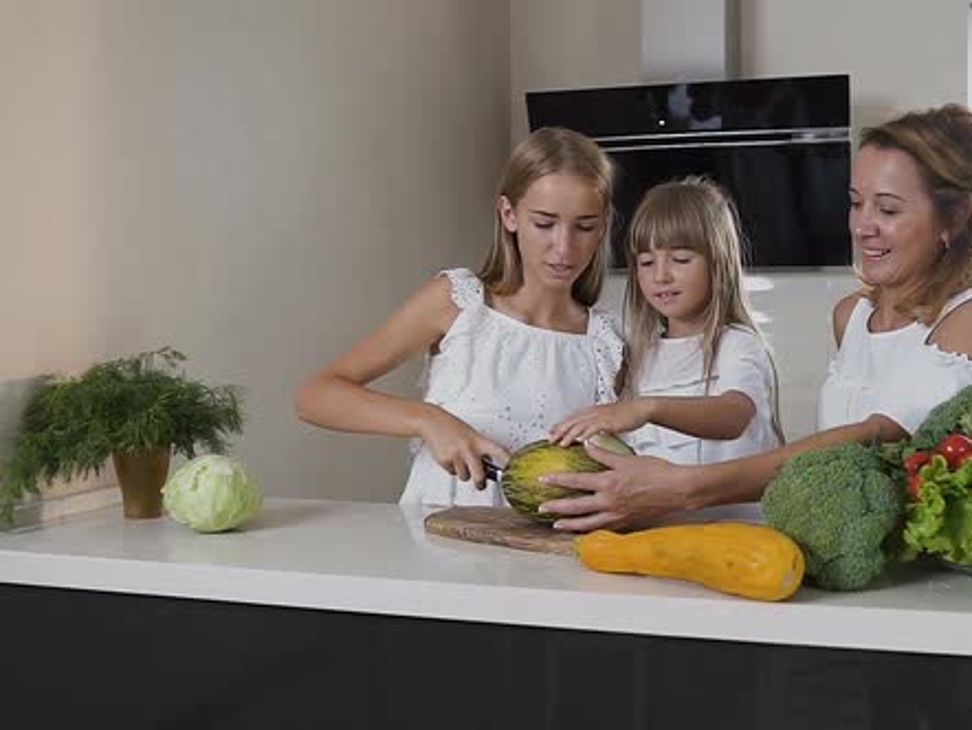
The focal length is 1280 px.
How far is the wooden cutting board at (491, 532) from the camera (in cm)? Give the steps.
Edges: (427, 515), (575, 538)
Physical size ≈ 18.2 cm
Apparent size = √((575 − 427)² + (538 − 515)²) = 150 px
Depth = focal length × physical size ÷ apparent size = 1280 × 18.2 ÷ 150 = 155.3 cm
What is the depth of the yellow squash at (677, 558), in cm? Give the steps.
Edges: (580, 536), (804, 576)
Physical size ≈ 22.2 cm
Apparent size = √((804 − 580)² + (576 − 536)²) = 228 px
Depth = focal length × physical size ÷ apparent size = 1280 × 22.2 ÷ 228 = 124.6 cm
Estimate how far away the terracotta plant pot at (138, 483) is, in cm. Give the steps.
Edges: (142, 449), (142, 519)
Physical size ≈ 9.7 cm
Apparent size = 519 − 449 = 70 px
Depth = focal length × physical size ÷ apparent size = 1280 × 9.7 ÷ 70 = 177.4 cm
